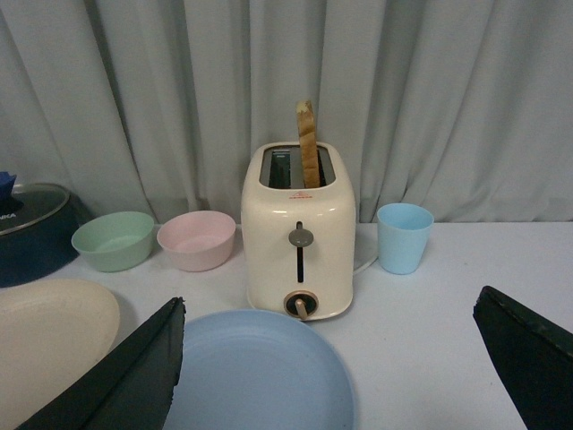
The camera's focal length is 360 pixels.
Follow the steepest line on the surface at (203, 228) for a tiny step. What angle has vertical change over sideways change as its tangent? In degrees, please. 65
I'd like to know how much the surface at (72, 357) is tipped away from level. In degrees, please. 2
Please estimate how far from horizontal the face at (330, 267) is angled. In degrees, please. 88
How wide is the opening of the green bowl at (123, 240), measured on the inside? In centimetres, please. 10
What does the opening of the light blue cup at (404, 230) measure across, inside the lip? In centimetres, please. 7
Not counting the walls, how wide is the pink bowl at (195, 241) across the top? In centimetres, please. 11
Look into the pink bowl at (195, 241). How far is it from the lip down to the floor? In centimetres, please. 4
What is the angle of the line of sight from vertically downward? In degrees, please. 60
